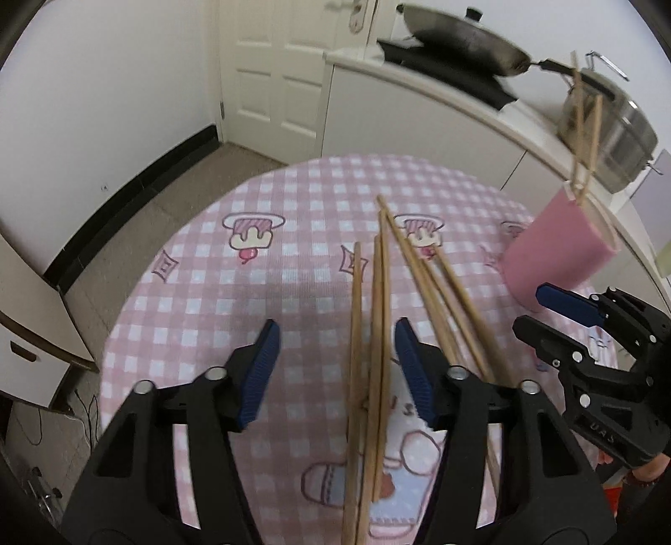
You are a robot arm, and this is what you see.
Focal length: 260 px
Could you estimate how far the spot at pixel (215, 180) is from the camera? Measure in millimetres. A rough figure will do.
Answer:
1214 mm
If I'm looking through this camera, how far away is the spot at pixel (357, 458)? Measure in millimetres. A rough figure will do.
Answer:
123 mm
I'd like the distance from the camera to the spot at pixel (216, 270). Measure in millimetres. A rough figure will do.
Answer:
182 mm
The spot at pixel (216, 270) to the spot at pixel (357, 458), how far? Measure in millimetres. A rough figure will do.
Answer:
164 mm
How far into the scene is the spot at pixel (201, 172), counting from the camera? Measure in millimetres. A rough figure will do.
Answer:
1239 mm
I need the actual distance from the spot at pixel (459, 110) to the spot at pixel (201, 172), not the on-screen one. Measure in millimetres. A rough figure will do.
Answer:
1331 mm
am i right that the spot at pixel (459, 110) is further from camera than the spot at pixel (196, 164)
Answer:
No
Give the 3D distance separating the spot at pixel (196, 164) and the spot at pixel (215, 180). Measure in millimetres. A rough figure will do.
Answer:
238 mm
